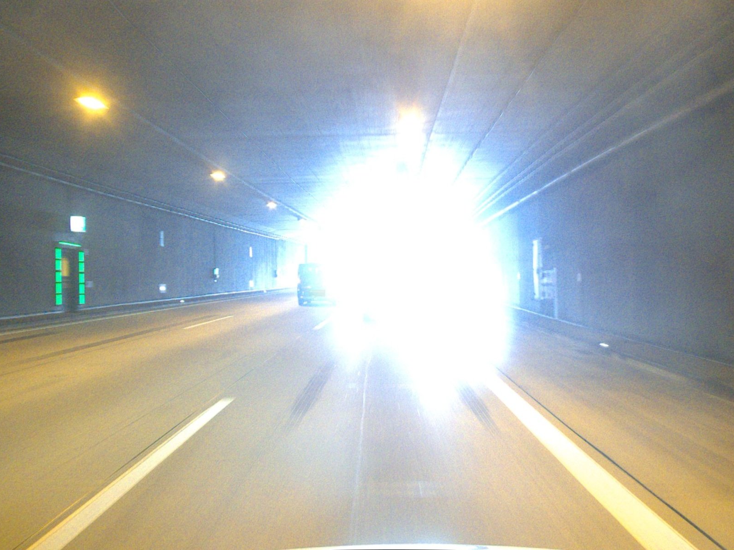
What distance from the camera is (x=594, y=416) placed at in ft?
27.3

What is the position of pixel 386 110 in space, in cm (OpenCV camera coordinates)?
(45, -362, 1701)

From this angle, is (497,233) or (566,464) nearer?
(566,464)

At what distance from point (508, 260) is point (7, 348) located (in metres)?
22.7

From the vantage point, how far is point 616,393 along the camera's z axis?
9795mm

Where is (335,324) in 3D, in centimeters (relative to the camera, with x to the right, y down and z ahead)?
(-99, 147, 2312)

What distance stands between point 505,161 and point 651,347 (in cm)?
1181

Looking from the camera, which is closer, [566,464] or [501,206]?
[566,464]

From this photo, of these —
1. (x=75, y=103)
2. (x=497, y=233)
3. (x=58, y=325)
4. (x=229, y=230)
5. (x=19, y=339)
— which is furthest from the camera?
(x=229, y=230)

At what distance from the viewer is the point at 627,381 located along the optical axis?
11.1 m

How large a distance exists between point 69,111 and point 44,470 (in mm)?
12400

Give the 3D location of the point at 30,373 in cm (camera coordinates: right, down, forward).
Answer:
(-513, 143, 1146)

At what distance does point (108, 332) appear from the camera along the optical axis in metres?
19.2

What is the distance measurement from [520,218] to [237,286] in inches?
1030

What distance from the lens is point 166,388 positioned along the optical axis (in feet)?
33.1

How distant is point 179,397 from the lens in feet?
30.6

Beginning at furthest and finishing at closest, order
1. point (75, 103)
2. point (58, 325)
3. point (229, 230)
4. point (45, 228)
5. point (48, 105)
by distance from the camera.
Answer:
point (229, 230)
point (45, 228)
point (58, 325)
point (48, 105)
point (75, 103)

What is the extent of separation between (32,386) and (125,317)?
1622cm

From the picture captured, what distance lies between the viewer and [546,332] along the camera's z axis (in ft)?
66.5

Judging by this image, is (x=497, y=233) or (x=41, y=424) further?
(x=497, y=233)

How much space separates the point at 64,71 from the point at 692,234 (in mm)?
11200

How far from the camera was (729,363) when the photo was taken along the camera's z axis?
1147cm

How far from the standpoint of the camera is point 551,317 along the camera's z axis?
24.2 metres
